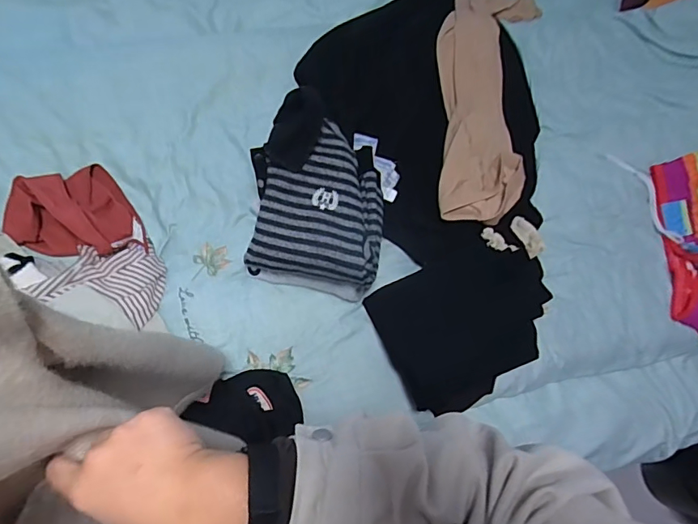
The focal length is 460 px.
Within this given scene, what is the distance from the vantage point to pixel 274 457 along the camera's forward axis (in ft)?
0.966

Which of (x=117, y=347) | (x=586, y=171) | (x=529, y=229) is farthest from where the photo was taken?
(x=586, y=171)

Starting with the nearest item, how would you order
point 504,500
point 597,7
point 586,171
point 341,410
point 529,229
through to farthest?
point 504,500, point 341,410, point 529,229, point 586,171, point 597,7

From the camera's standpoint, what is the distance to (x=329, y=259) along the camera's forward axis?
746 millimetres

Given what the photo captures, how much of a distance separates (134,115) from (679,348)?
1234 millimetres

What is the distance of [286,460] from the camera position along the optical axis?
29.1cm

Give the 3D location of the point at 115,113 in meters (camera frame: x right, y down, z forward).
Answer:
(-0.486, -0.306, 0.956)

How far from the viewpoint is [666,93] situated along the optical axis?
1032mm

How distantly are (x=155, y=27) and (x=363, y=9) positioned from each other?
1.663ft

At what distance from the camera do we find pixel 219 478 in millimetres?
284

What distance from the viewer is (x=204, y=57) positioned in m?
1.028

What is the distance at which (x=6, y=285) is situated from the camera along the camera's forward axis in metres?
0.236

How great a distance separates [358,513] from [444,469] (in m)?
0.059

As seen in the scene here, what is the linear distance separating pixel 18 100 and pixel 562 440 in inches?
51.34

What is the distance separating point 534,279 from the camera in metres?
0.888

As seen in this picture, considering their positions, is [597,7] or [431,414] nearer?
[431,414]

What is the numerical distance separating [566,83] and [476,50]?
21.9 cm

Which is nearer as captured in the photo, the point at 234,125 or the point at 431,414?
the point at 431,414

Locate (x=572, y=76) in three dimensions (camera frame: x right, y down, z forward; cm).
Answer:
(50.6, -42.1, 108.5)

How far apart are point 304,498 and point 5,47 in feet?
4.116

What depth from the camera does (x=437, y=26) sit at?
3.601 ft

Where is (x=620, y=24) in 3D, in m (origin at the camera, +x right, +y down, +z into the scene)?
(0.637, -0.557, 1.129)
